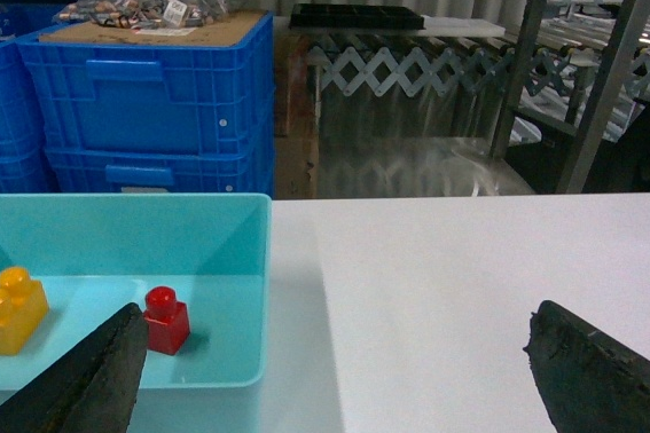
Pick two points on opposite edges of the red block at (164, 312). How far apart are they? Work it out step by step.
Actual size: about 6.0 cm
Endpoints: (161, 287), (171, 354)
Size in the image = sqrt((171 - 161)^2 + (354 - 287)^2) = 68 px
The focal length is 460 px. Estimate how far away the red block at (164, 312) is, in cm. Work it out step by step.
Depth = focal length * actual size / size in the image = 460 * 6.0 / 68 = 40.6 cm
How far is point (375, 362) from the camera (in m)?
0.41
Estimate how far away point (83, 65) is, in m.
0.63
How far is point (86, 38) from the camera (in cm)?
69.3
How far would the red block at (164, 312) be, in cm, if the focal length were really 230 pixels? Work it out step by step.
Depth = focal length * actual size / size in the image = 230 * 6.0 / 68 = 20.3 cm
